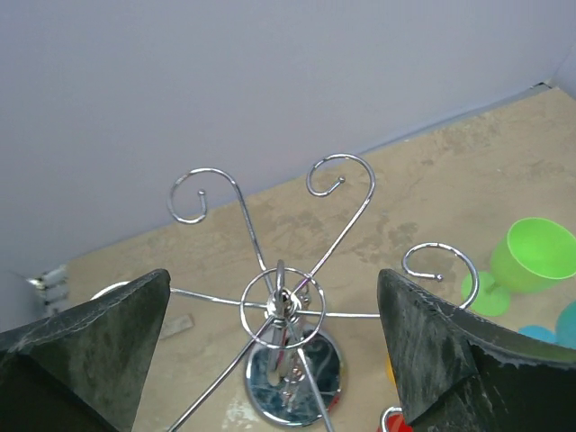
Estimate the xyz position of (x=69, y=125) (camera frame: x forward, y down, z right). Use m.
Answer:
(0.436, -0.118, -0.281)

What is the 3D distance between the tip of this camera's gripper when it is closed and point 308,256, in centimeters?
45.8

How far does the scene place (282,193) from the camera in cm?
67.4

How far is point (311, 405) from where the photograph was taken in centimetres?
47.2

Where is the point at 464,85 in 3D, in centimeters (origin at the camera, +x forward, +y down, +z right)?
(71.5, -27.4, 35.5)

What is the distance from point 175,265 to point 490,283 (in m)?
0.523

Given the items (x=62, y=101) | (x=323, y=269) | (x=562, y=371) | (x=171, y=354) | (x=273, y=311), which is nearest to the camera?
(x=562, y=371)

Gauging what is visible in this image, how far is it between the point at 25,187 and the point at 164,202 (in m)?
0.196

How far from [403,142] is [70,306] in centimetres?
69.2

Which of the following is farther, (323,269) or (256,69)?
(323,269)

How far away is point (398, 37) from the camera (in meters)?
0.549

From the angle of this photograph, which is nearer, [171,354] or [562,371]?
[562,371]

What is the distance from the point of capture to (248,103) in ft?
1.731

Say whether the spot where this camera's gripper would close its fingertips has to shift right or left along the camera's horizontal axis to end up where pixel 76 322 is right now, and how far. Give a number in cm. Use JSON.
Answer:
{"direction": "left", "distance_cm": 4.6}

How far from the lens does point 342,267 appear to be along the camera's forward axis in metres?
0.591

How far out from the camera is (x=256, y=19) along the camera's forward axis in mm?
437

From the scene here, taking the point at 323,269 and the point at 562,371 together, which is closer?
the point at 562,371

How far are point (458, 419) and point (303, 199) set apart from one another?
592mm

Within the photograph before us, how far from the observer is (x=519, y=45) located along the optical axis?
0.691 metres

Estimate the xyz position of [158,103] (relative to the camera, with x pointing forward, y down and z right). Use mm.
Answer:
(467, -154, -179)

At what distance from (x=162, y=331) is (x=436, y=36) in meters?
0.654

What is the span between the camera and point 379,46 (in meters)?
0.548

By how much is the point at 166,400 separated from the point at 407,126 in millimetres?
666

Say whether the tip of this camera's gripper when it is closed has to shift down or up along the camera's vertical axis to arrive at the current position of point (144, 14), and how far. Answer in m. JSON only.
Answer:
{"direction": "up", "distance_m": 0.250}

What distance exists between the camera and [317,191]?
0.675 m

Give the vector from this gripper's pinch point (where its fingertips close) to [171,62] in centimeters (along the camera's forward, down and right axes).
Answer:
(28.4, -22.0, -14.3)

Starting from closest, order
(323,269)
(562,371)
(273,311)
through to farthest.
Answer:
(562,371), (273,311), (323,269)
